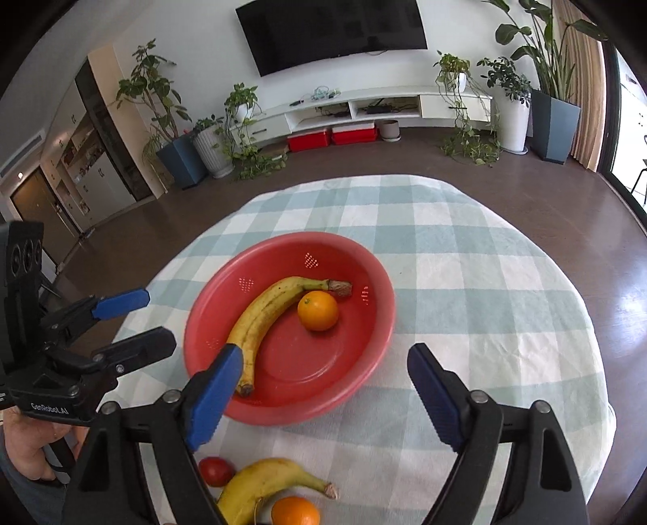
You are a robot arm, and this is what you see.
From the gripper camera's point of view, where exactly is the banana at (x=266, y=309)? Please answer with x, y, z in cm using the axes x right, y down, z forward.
(-5.9, 2.9, 24.8)
